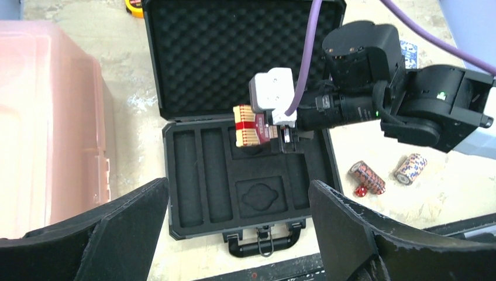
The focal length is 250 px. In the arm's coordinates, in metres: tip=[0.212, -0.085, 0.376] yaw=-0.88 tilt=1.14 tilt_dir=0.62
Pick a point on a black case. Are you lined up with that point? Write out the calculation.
Black case: at (219, 40)
Spot straight below the gripper: (215, 207)
Offset right in the image ≈ -0.011 m
Offset up in the image ≈ 0.275 m
Image right, in the arm's axes = (cos(yaw), sin(yaw)) = (cos(-0.88), sin(-0.88)) = (0.637, -0.771)
Image up, in the arm's axes = (-sin(yaw), cos(yaw)) = (0.771, 0.637)
Move = offset right × image right + offset up × image up = -0.011 × (0.637, -0.771) + 0.275 × (0.771, 0.637) = (0.205, 0.184) m
New position = tip + move = (0.212, -0.085) + (0.205, 0.184) = (0.417, 0.099) m
Distance to move = √(0.205² + 0.184²) = 0.275 m
Lined up (within 0.02 m)? 0.275 ≥ 0.02, so no
